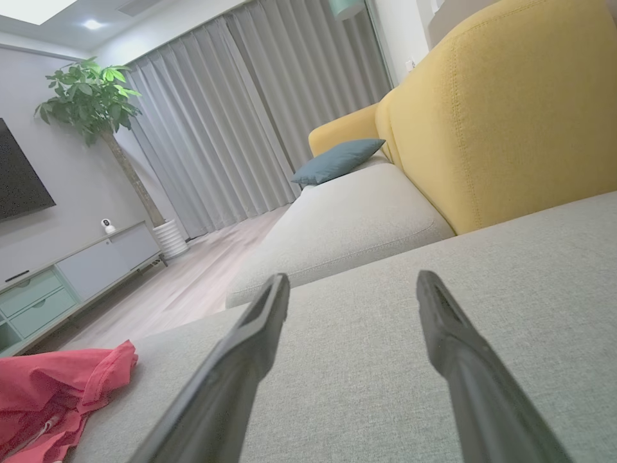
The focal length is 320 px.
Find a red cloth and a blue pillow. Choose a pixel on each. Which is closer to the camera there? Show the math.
Red cloth: at (9, 396), depth ≈ 33.9 cm
Blue pillow: at (332, 164), depth ≈ 172.3 cm
Depths: 33.9 < 172.3
Closer: red cloth
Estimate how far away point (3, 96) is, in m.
2.333
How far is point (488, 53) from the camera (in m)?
0.484
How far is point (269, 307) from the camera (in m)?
0.091
